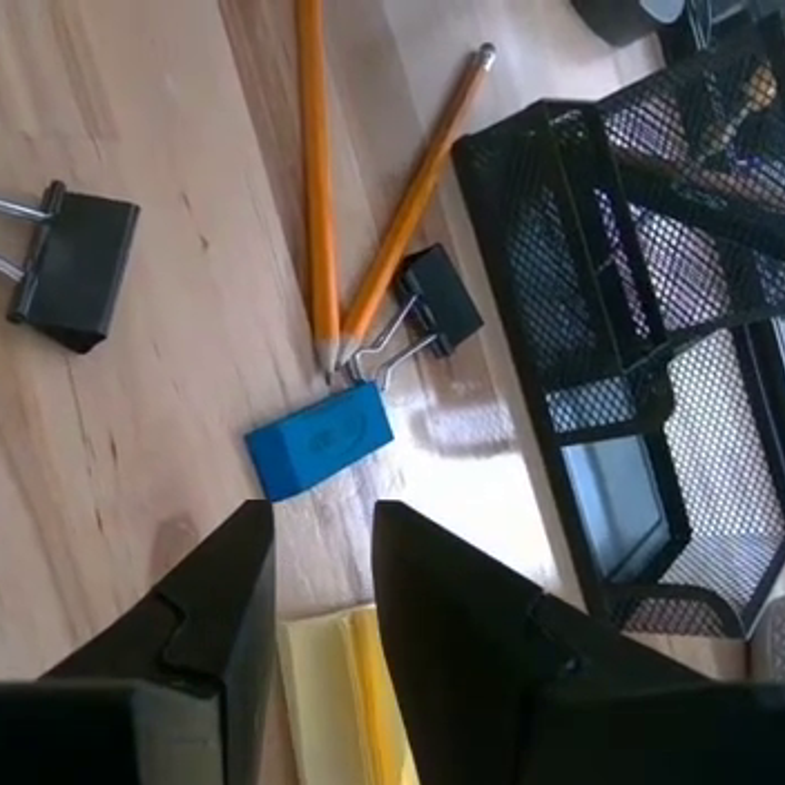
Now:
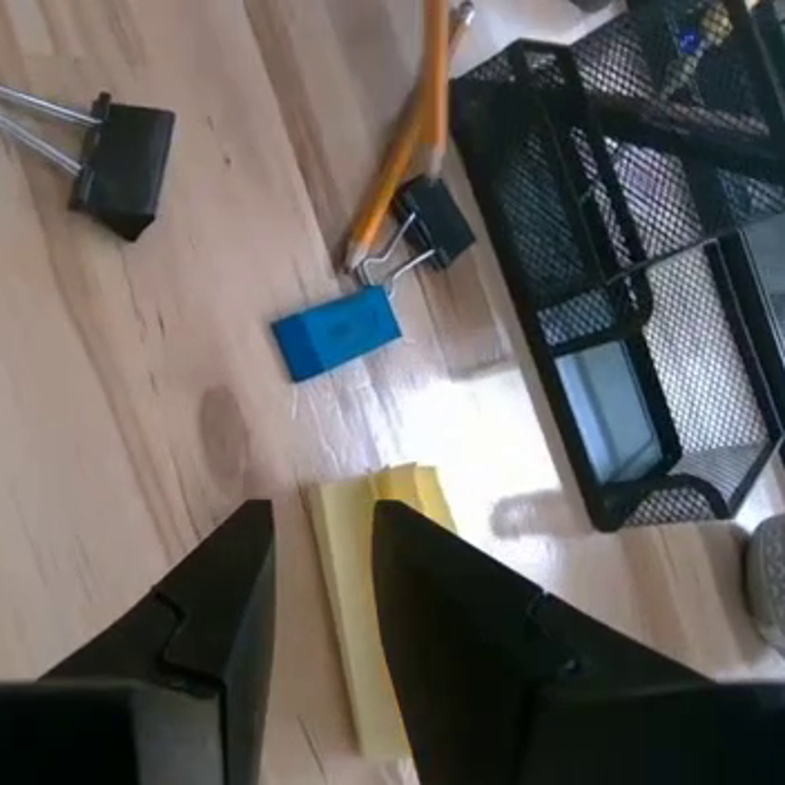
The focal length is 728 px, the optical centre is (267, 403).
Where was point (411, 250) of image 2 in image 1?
[411, 335]
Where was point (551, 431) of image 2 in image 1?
[553, 522]
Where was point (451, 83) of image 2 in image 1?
[465, 138]
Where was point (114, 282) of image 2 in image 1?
[59, 403]
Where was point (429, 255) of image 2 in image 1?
[430, 341]
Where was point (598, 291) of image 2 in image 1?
[615, 379]
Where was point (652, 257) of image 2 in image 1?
[674, 339]
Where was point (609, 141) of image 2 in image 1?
[634, 209]
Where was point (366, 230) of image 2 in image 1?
[361, 317]
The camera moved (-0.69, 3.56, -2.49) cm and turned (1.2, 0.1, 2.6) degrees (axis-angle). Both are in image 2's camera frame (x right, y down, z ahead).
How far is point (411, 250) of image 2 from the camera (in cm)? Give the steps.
Same point in image 1: (411, 335)
Lens distortion: small
Without the rotation = (411, 335) rotated by (-1.2, -0.1, -2.6) degrees = (407, 344)
Shift in y = 344 − 250 = 94 px
Pixels from centre = 344 − 403 = -59 px
Depth = (focal length × move down − pixels from centre × move ahead) ÷ shift = (728 × 3.56 − (-59) × (-2.49)) ÷ 94 = (2591.68 − 146.91) ÷ 94 = 2444.77 ÷ 94 = 26.0 cm
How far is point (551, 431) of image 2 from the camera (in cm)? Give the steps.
Same point in image 1: (553, 522)
Lens distortion: small
Without the rotation = (553, 522) rotated by (-1.2, -0.1, -2.6) degrees = (558, 524)
Shift in y = 524 − 431 = 93 px
Pixels from centre = 524 − 403 = 121 px
Depth = (focal length × move down − pixels from centre × move ahead) ÷ shift = (728 × 3.56 − 121 × (-2.49)) ÷ 93 = (2591.68 − (-301.29)) ÷ 93 = 2892.97 ÷ 93 = 31.1 cm
